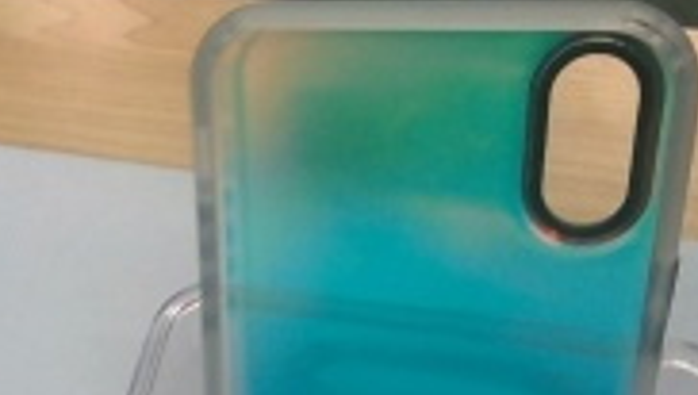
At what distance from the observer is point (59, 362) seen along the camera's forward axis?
23.0cm

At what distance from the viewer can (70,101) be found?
320 millimetres

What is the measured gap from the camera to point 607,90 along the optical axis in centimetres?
29.6

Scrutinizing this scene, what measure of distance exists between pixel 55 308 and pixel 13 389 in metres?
0.027

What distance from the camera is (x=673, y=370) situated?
21.4 centimetres

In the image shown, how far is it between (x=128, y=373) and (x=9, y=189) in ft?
0.280

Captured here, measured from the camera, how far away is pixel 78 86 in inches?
12.76

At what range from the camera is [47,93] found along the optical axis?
32.4 cm

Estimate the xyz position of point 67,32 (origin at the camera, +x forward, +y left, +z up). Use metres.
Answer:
(0.344, 0.117, 0.068)

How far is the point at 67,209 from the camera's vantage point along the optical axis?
262 millimetres

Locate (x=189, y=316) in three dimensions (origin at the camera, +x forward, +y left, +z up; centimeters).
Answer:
(23.4, 4.6, -3.4)

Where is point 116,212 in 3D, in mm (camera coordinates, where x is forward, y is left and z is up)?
(260, 74, -5)

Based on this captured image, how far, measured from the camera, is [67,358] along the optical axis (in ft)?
0.755

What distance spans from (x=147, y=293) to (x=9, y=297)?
1.75 inches

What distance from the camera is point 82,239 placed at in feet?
0.836
